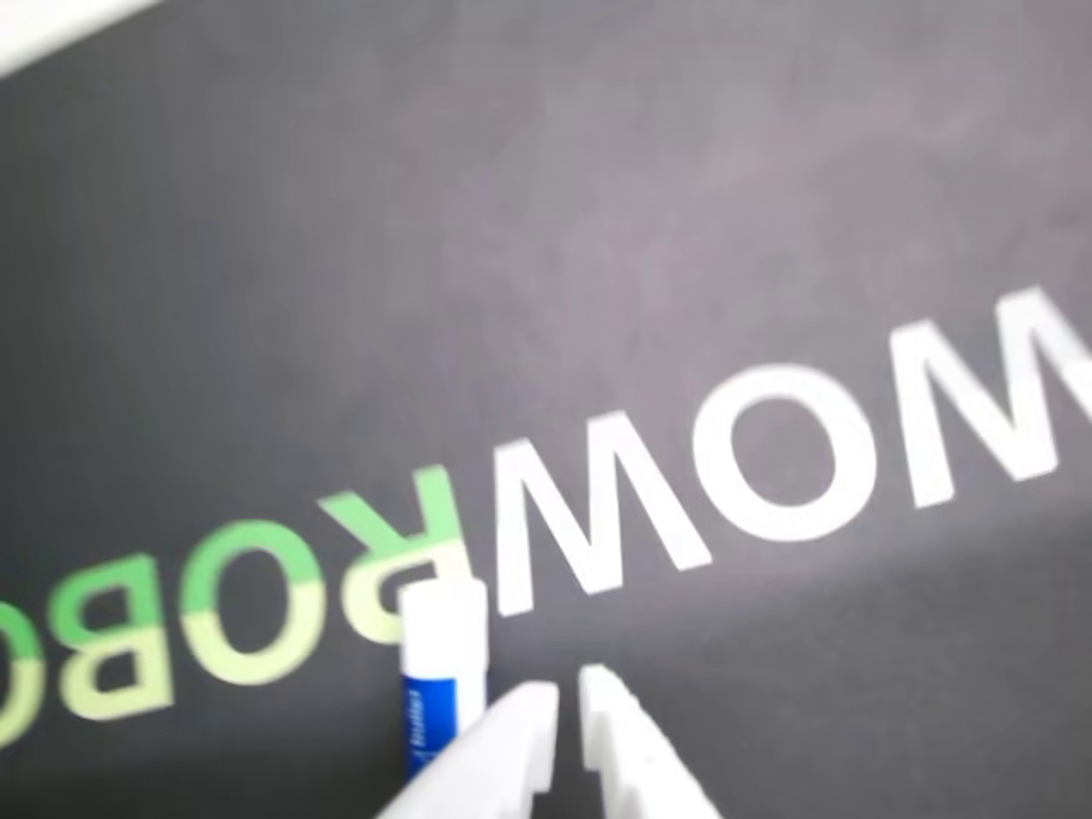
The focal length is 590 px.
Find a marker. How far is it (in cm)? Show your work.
Position in the image: (446, 613)
Endpoints: (403, 678), (485, 676)
Apparent size = sqrt((485 - 403)**2 + (678 - 676)**2) = 82 px
Physical size ~ 1.7 cm
Distance from the camera = focal length * physical size / apparent size = 590 * 1.7 / 82 = 12.2 cm
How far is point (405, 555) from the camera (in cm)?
14.4
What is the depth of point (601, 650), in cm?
13.5
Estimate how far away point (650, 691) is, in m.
0.132
